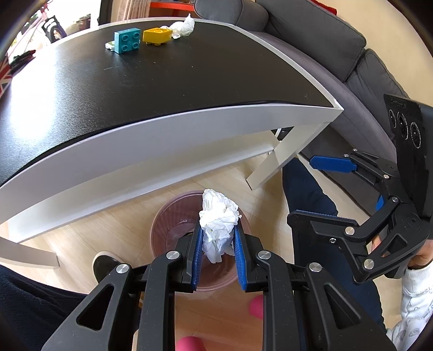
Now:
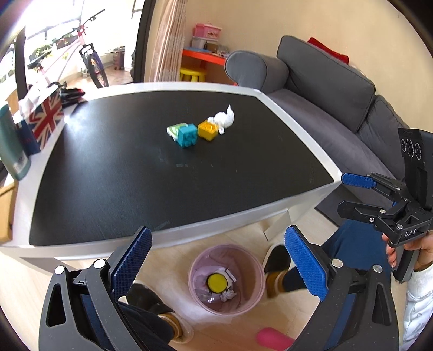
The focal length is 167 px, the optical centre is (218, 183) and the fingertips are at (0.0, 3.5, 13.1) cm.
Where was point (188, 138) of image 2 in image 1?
[126, 40]
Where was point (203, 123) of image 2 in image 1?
[152, 29]
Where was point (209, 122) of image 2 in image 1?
[160, 28]
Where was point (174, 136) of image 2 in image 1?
[112, 46]
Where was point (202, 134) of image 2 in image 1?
[148, 39]
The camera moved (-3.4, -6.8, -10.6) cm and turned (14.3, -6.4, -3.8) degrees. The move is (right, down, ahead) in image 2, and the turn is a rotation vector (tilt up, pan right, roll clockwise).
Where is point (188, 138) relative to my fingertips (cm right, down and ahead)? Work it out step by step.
Match in image 1: (126, 40)
Lens distortion: too large to triangulate
Depth by eye ≈ 28.2 cm
Right of the camera ≈ -5.3 cm
Down from the camera ≈ -8.0 cm
From the fingertips = (right, down, depth) - fingertips = (-5.3, -8.0, 28.2) - (0.0, 3.5, 13.1) = (-5.3, -11.5, 15.1) cm
Is that point where the fingertips would close? no
